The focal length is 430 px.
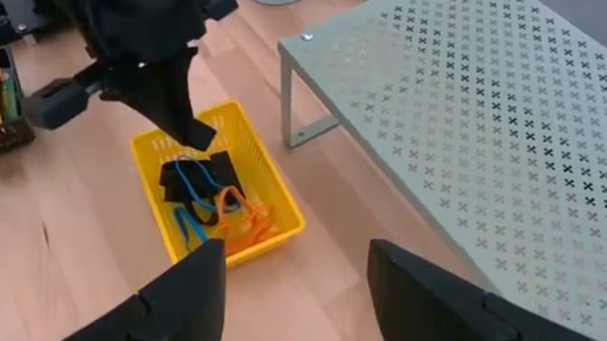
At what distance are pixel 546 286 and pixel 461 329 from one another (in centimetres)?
23.4

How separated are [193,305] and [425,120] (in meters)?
0.29

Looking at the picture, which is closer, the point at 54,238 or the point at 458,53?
the point at 458,53

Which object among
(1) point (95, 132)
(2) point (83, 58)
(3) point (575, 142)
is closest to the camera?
(3) point (575, 142)

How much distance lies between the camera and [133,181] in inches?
17.03

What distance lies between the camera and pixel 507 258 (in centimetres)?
27.4

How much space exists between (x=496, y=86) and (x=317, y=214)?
0.19m

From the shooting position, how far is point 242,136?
42.9 centimetres

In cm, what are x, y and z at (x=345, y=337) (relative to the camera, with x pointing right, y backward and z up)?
(3.5, -37.0, -14.4)

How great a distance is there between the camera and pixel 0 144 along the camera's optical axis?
0.42 metres

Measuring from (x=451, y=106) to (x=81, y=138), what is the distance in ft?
1.24

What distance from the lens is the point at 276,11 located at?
22.74 inches

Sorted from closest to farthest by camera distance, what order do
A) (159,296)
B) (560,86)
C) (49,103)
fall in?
(159,296)
(49,103)
(560,86)

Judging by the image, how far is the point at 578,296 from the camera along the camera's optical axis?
263mm

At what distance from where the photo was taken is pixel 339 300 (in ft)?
1.26

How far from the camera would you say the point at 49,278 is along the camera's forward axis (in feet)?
1.23

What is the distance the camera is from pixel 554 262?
0.900 feet

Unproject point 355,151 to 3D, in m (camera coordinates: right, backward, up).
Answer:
(0.055, -0.471, 0.020)

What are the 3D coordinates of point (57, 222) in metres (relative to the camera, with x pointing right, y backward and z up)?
(-0.245, -0.403, -0.052)

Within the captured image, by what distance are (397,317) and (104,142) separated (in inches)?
17.33

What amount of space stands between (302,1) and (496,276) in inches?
17.72

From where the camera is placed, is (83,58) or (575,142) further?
(83,58)

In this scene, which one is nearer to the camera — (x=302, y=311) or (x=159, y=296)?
(x=159, y=296)
